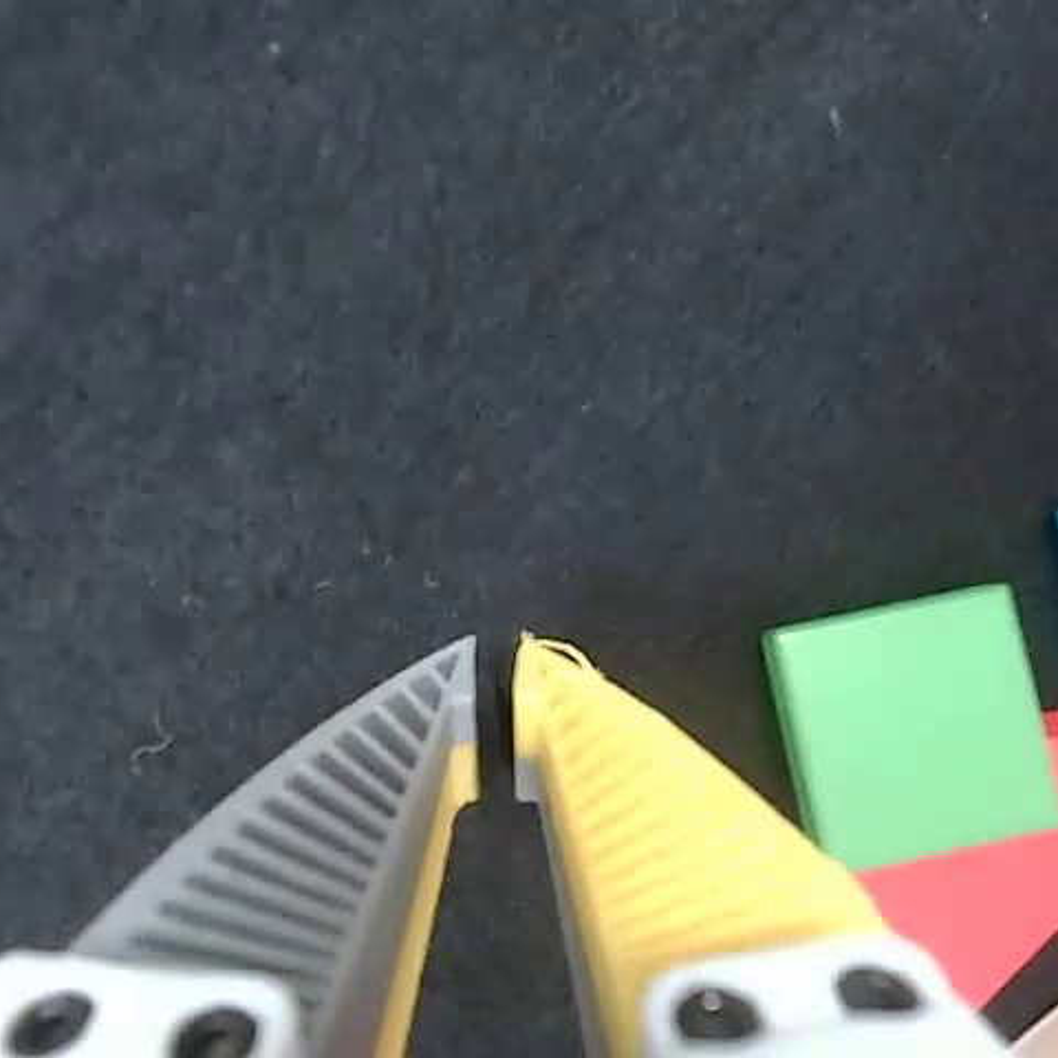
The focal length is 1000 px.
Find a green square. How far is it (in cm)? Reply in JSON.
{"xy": [909, 699], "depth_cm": 13.7}
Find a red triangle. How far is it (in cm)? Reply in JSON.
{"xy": [984, 904], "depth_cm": 15.8}
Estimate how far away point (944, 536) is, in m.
0.151
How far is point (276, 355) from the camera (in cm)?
13.4
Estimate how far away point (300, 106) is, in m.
0.127
